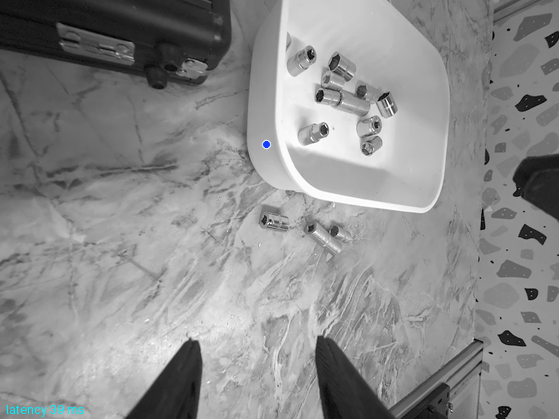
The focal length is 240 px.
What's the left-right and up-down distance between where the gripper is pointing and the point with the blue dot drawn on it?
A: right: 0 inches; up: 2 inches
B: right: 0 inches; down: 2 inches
A
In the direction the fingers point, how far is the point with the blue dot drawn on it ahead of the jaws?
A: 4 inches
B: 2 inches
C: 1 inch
A
